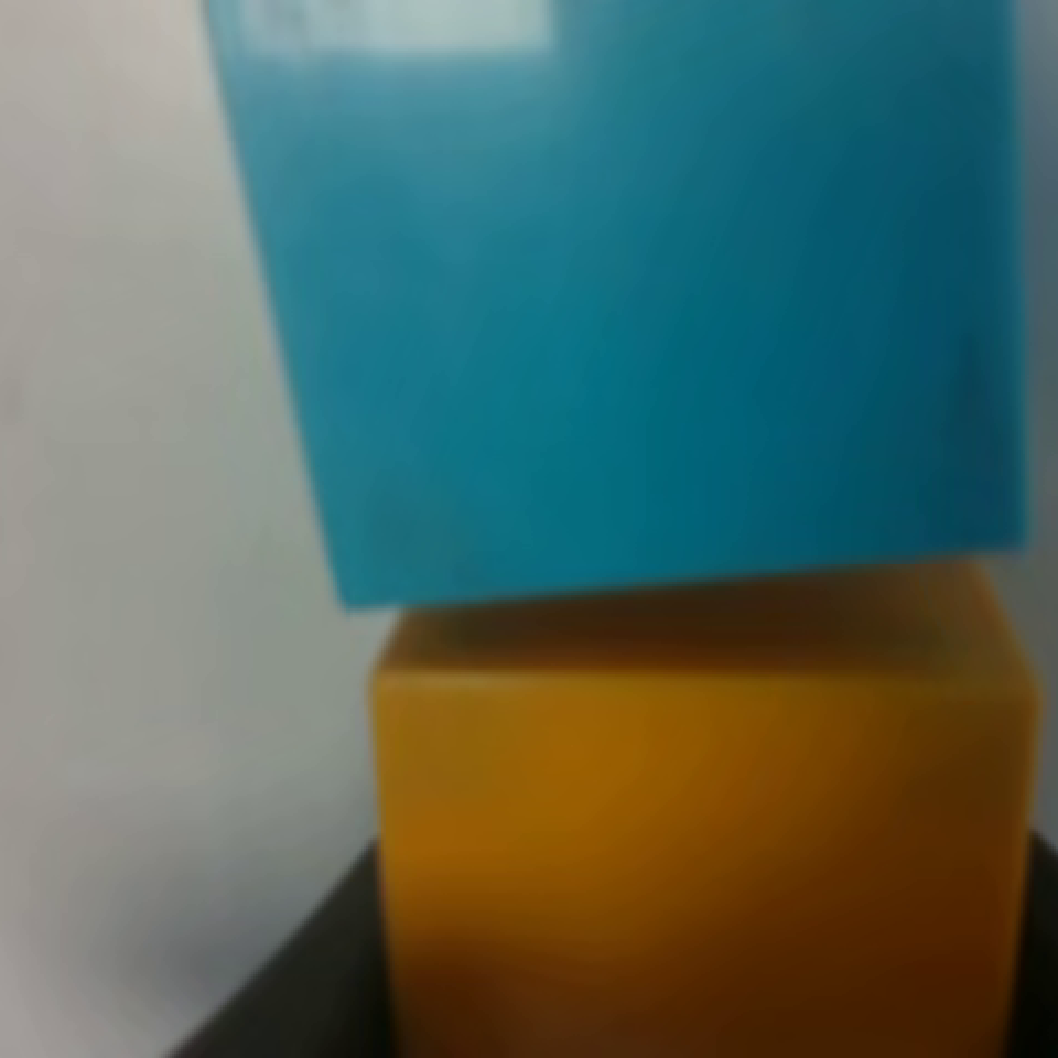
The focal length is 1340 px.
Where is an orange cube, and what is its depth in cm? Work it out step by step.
Position in the image: (699, 816)
Edge pixels: (380, 808), (1030, 808)
Span in pixels = 1030 - 380 = 650 px
Real span: about 3.9 cm
Depth = focal length * real span / span in pixels = 1340 * 3.9 / 650 = 8.0 cm
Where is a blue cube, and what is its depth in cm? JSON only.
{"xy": [633, 289], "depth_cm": 7.2}
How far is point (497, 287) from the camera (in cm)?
7.0
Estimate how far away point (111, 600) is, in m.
0.116
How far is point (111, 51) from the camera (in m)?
0.099
